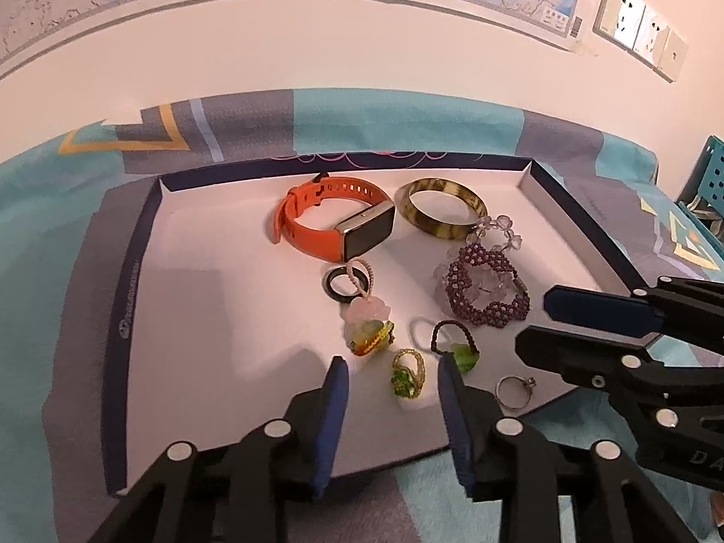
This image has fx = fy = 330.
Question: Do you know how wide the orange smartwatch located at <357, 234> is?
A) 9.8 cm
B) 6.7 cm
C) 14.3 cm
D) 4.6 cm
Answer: B

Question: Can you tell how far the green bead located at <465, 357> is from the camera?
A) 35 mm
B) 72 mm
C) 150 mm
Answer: C

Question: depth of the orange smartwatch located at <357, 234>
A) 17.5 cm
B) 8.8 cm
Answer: A

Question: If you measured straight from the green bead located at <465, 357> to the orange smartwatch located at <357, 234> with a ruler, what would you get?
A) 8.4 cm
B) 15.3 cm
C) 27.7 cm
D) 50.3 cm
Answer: A

